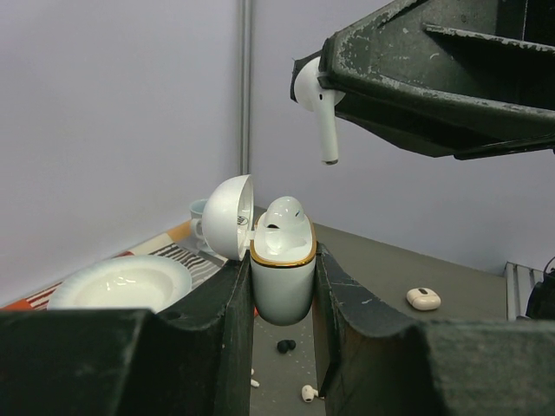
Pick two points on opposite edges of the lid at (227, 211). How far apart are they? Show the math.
Physical size ~ 2.6 cm
Endpoints: (227, 179), (227, 257)
Apparent size = 257 - 179 = 78 px
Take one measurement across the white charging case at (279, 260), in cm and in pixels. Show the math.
Physical size ~ 4.9 cm
Endpoints: (224, 183), (310, 302)
Apparent size = sqrt((310 - 224)**2 + (302 - 183)**2) = 147 px
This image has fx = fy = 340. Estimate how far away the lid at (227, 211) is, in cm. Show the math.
Depth = focal length * physical size / apparent size = 340 * 2.6 / 78 = 11.3 cm
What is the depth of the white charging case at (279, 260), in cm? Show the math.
Depth = focal length * physical size / apparent size = 340 * 4.9 / 147 = 11.3 cm
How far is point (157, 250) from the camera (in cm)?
70.3
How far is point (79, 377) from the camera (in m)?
0.030
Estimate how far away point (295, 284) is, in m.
0.107
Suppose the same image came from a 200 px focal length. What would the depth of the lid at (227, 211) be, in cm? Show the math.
Depth = focal length * physical size / apparent size = 200 * 2.6 / 78 = 6.7 cm
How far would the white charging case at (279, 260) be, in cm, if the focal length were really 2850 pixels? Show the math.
Depth = focal length * physical size / apparent size = 2850 * 4.9 / 147 = 95.0 cm
